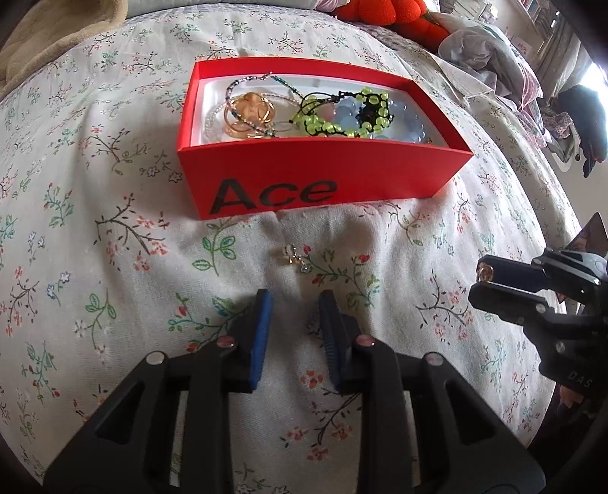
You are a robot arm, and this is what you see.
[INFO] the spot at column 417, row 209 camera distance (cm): 16
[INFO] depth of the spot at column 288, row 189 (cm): 12
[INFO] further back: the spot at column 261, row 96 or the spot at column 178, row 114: spot at column 178, row 114
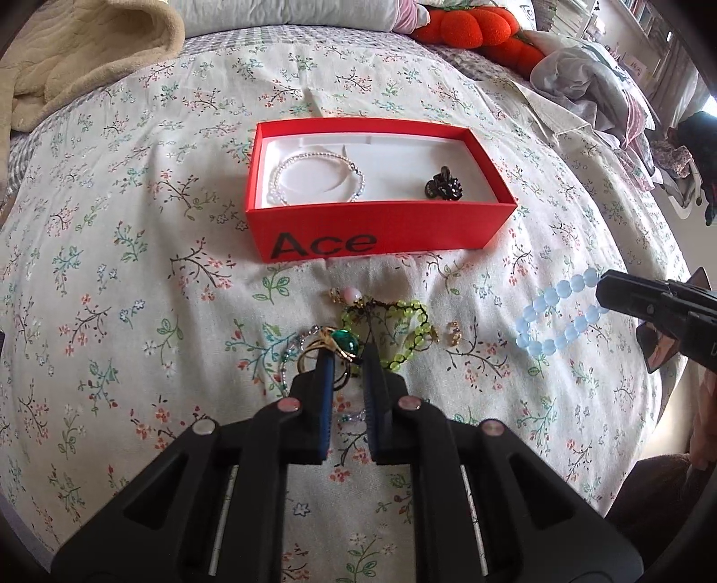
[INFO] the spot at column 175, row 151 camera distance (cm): 23
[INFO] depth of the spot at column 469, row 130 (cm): 20
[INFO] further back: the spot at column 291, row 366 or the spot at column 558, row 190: spot at column 558, row 190
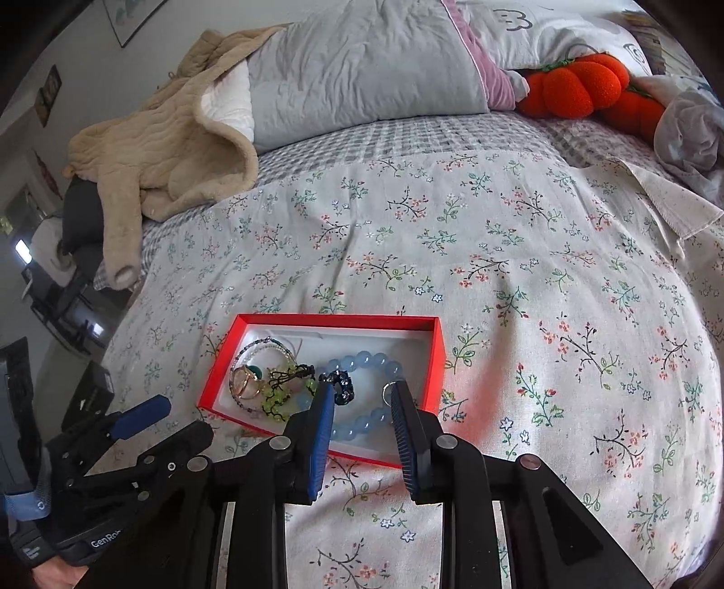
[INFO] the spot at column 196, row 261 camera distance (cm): 48
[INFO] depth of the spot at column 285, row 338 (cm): 23
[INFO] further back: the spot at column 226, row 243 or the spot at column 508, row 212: spot at column 226, row 243
